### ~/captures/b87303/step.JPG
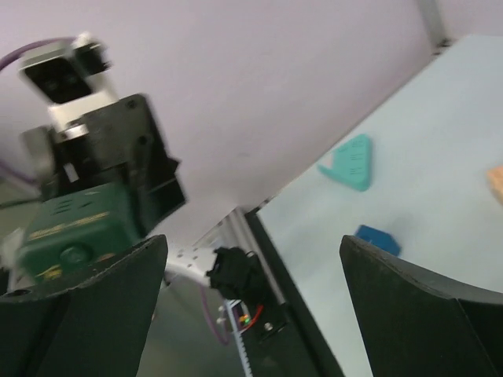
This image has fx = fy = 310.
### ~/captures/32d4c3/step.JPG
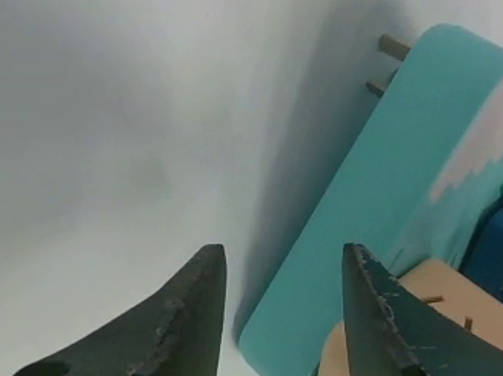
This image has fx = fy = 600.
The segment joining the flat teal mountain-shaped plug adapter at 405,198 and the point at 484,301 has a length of 43 millimeters.
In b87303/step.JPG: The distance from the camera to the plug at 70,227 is 178 millimeters.
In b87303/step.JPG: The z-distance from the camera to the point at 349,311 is 529 millimeters.
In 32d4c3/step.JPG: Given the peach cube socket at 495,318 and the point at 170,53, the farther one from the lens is the peach cube socket at 495,318.
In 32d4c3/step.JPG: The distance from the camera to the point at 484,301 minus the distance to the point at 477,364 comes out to 113 millimeters.
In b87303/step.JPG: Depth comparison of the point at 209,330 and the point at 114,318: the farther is the point at 209,330.
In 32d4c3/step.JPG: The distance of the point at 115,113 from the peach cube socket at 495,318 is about 128 millimeters.
